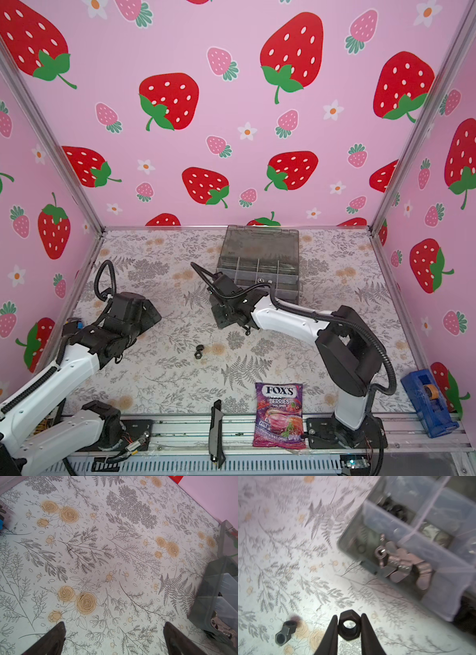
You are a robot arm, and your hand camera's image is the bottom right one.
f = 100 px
Who's closer to the camera, the black metal hex nut at (348, 628) or the point at (303, 544)?
The black metal hex nut at (348, 628).
Estimate how far from the lens the point at (446, 531) is. Roughly is fine.
Looks like 18 centimeters.
Give the depth of the point at (265, 610) relative to the camera. Roughly is fine.
It's 17 centimeters away.
How far does the point at (367, 596) lie from the point of view of this shot? Roughly is fine.
Its depth is about 18 centimeters.
The point at (398, 608) and the point at (303, 544): distance? Roughly is fine.
Around 20 centimeters, point to point.
